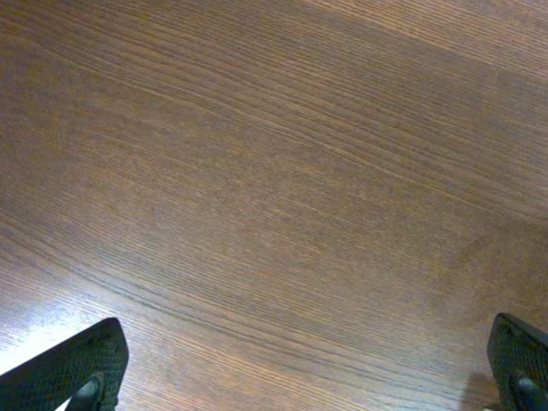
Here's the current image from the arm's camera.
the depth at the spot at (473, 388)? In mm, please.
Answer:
That's 271 mm.
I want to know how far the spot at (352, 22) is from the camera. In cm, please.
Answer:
Its depth is about 28.0 cm.
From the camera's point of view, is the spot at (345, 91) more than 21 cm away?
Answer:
yes
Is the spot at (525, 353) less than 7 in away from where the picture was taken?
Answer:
yes
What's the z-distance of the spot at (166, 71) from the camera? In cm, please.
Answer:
Depth: 30.2 cm.
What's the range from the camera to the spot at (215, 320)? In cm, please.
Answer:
Estimated at 30.0 cm.
